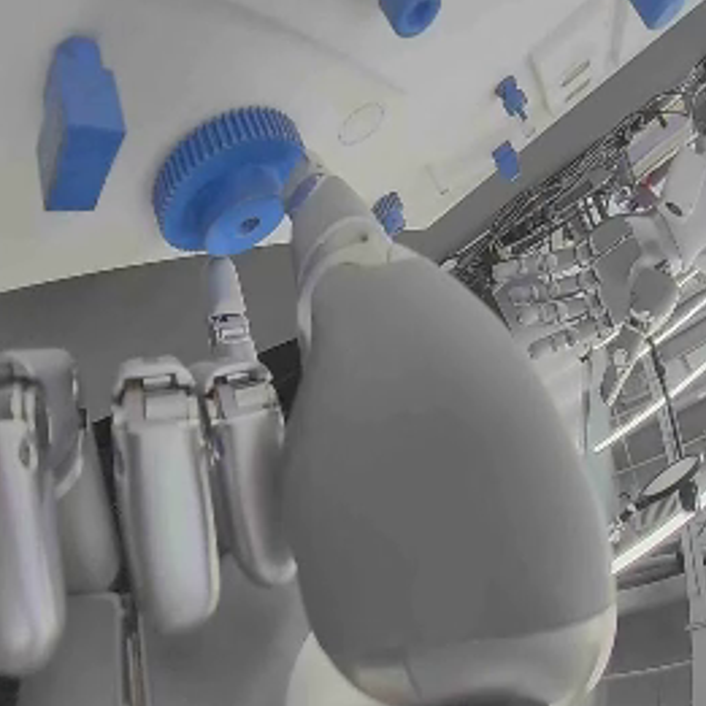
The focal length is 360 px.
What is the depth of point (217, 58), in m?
0.089
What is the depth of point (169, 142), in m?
0.105
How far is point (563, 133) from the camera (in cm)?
35.5
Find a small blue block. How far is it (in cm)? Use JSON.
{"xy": [82, 120], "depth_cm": 5.4}
